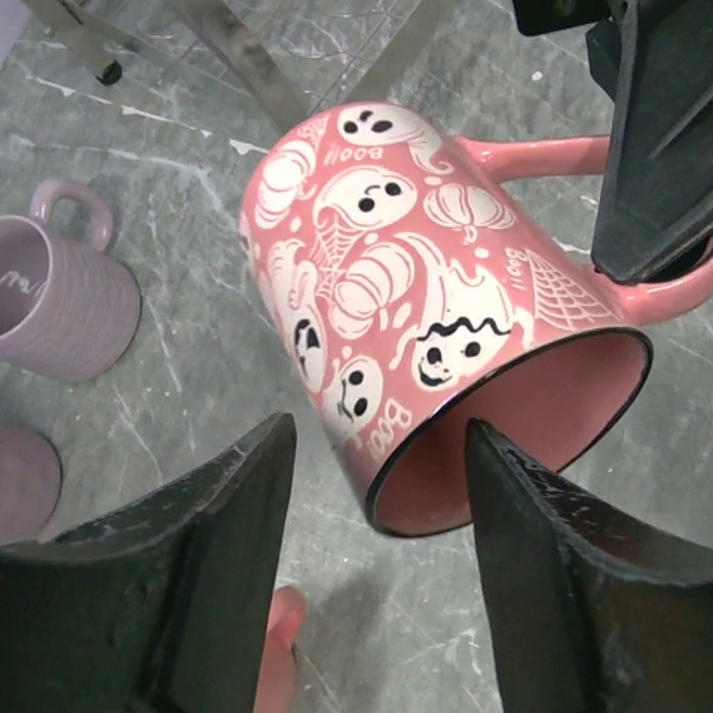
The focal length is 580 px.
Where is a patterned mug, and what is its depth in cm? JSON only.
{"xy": [401, 297], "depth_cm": 13.7}
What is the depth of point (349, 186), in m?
0.159
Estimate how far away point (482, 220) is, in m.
0.145
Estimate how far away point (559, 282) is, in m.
0.134
